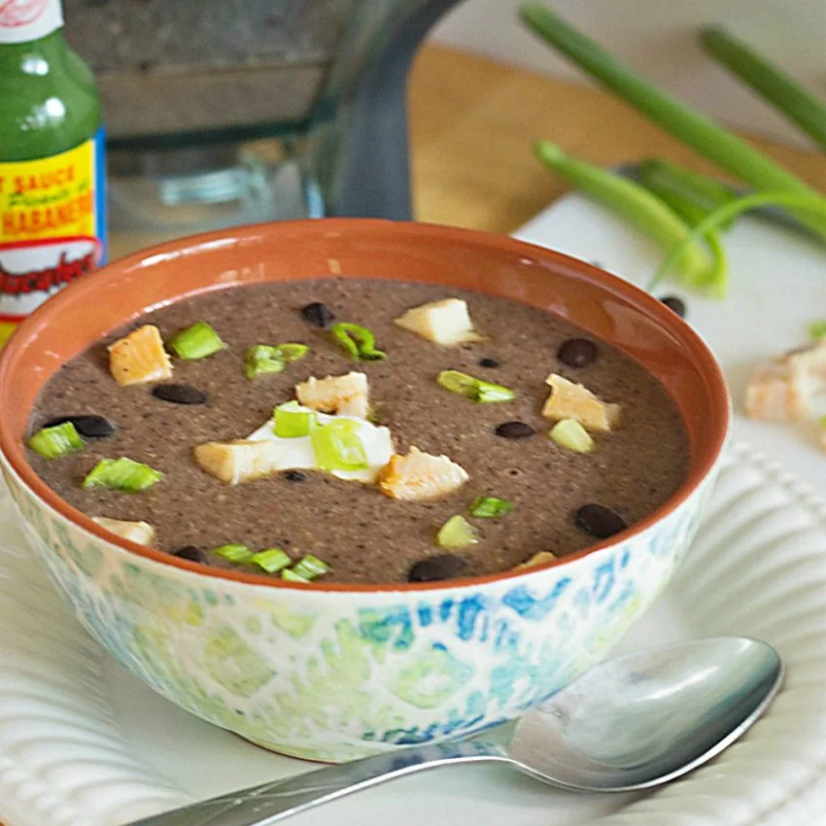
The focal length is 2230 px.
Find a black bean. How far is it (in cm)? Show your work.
Position in the image: (86, 426)
Endpoints: (47, 422), (114, 430)
Apparent size = sqrt((114 - 47)^2 + (430 - 422)^2) = 67 px
True size: about 1.4 cm
Distance from the camera = focal length * true size / apparent size = 2230 * 1.4 / 67 = 46.6 cm
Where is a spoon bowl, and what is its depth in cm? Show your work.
Position in the image: (647, 714)
Endpoints: (513, 759), (781, 666)
Apparent size = sqrt((781 - 513)^2 + (759 - 666)^2) = 284 px
True size: about 5.7 cm
Distance from the camera = focal length * true size / apparent size = 2230 * 5.7 / 284 = 44.8 cm
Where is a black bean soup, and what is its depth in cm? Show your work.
Position in the image: (403, 405)
Endpoints: (34, 425), (685, 444)
Apparent size = sqrt((685 - 34)^2 + (444 - 425)^2) = 651 px
True size: about 13.5 cm
Distance from the camera = focal length * true size / apparent size = 2230 * 13.5 / 651 = 46.2 cm
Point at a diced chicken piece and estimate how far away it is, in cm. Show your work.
Position in the image: (240, 460)
Endpoints: (195, 460), (283, 460)
Apparent size = 283 - 195 = 88 px
True size: about 1.8 cm
Distance from the camera = focal length * true size / apparent size = 2230 * 1.8 / 88 = 45.6 cm
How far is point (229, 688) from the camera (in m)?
0.420
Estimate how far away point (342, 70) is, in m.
0.636
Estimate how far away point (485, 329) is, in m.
0.508
